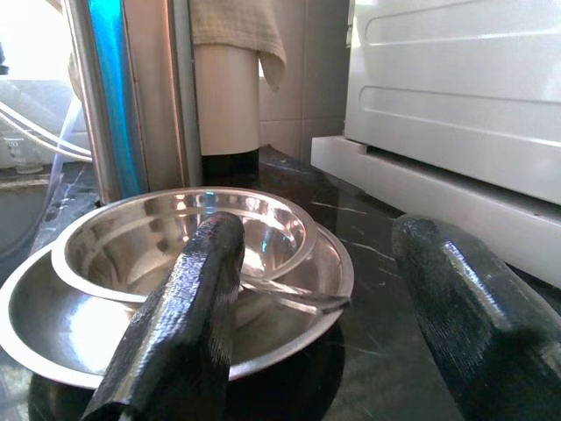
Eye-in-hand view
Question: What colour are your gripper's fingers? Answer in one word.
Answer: Black

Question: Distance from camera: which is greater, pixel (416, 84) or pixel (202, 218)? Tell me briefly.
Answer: Pixel (416, 84) is farther.

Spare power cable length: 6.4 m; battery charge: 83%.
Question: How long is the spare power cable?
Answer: 6.4 m

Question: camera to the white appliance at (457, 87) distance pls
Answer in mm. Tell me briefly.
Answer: It's 357 mm away.

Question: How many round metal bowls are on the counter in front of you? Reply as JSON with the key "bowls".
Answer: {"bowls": 2}

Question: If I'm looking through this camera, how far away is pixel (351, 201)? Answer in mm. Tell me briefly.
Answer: 412 mm or so.

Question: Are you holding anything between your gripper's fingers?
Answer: No, nothing is held.

